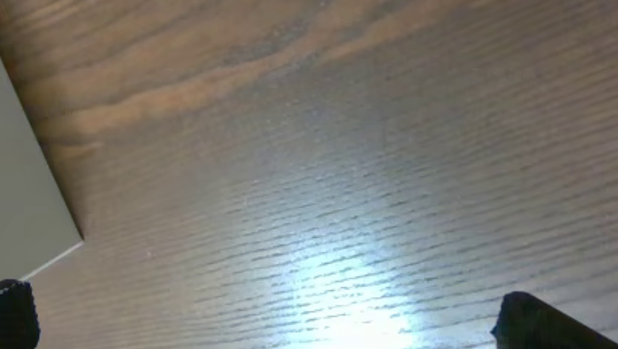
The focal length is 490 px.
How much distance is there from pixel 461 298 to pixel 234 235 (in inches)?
4.95

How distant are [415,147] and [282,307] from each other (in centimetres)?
12.0

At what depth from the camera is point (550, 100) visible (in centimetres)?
23.1

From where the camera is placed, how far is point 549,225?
24.5cm

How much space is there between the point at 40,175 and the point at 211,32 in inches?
5.73

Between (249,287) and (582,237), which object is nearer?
(582,237)

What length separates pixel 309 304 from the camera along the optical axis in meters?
0.285

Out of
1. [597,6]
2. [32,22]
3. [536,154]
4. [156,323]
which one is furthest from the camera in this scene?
[156,323]

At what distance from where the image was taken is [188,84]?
266 millimetres

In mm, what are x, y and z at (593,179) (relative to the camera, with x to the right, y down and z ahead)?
(128, 2, 236)

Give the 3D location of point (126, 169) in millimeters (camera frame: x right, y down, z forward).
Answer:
(-111, -3, 289)

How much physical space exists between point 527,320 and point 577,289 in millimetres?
186

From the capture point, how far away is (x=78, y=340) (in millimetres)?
333

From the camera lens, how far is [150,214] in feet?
0.963

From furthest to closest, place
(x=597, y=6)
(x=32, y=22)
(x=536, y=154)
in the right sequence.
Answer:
(x=32, y=22) > (x=536, y=154) > (x=597, y=6)

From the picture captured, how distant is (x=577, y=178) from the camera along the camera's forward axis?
237 millimetres

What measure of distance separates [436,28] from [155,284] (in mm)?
221

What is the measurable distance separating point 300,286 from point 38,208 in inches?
6.54

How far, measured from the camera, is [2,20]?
28.1cm

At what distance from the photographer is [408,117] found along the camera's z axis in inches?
9.69

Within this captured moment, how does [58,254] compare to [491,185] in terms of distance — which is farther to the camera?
[58,254]

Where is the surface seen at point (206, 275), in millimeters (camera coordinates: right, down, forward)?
(-62, 60, 295)

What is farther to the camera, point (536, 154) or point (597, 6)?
point (536, 154)
